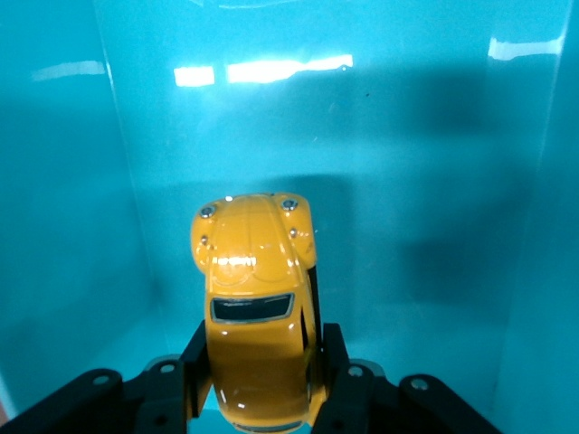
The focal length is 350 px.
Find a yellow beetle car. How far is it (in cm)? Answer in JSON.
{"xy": [255, 298], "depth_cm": 12.3}
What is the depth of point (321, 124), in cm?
18.0
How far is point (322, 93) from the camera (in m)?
0.174
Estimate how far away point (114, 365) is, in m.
0.193
